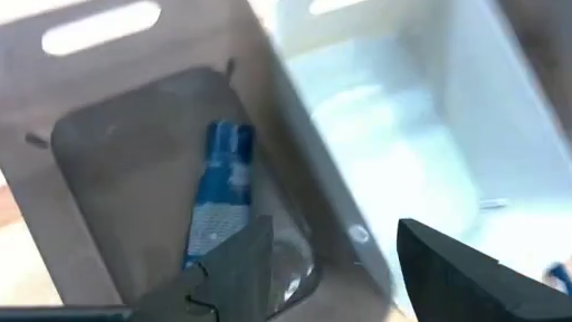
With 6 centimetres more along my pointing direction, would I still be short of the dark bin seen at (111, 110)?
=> Yes.
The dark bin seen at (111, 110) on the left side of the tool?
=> Yes.
